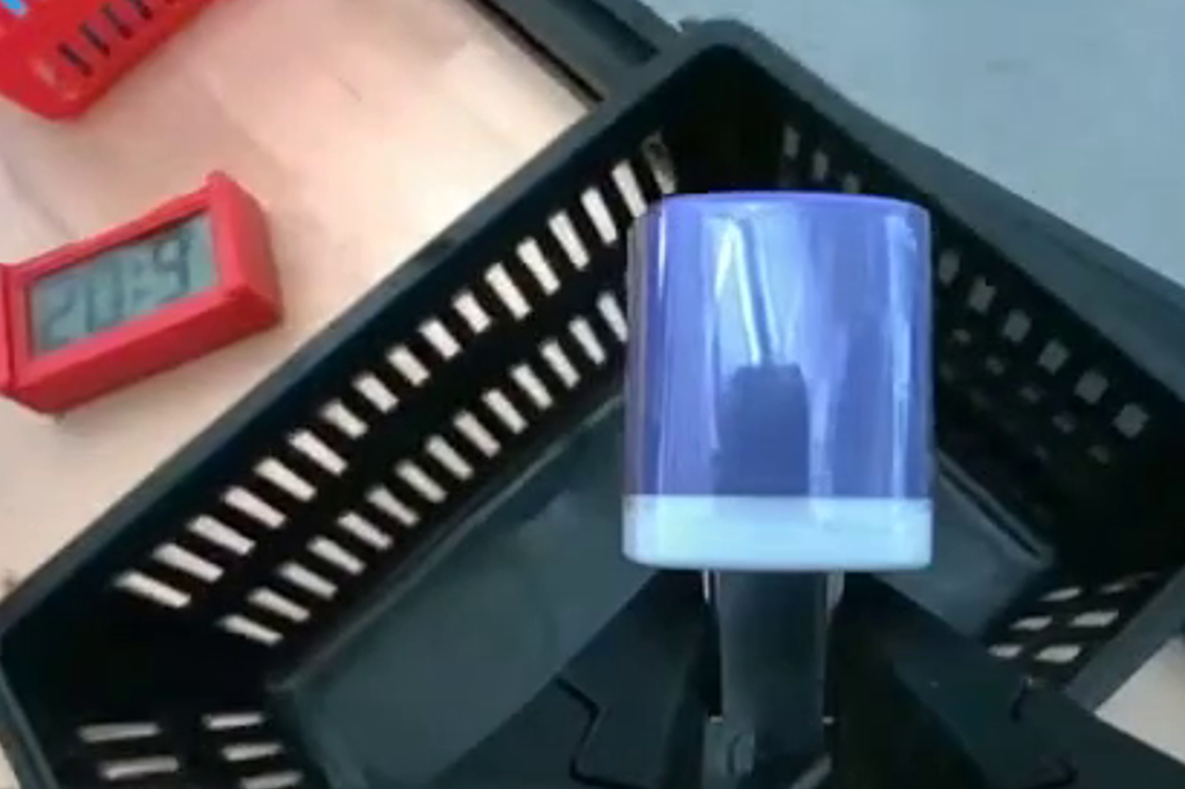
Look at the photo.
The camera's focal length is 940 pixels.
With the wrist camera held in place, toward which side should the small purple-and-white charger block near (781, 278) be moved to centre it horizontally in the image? Left.
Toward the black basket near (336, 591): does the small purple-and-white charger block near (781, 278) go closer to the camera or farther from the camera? Farther.
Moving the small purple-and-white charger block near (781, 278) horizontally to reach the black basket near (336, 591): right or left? Left.
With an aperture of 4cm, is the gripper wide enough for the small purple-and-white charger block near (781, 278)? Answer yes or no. Yes.
